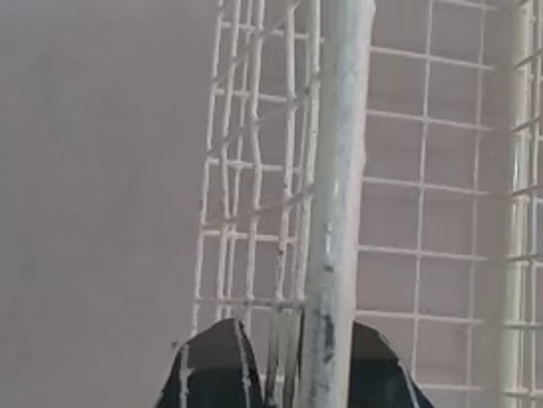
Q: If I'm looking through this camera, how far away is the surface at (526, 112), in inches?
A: 7.8 in
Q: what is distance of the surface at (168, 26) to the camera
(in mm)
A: 174 mm
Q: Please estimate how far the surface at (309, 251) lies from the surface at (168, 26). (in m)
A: 0.119 m
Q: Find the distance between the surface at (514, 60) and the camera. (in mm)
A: 200 mm
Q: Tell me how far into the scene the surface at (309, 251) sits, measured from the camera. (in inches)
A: 2.6 in
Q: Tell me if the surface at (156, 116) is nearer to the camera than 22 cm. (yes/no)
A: yes
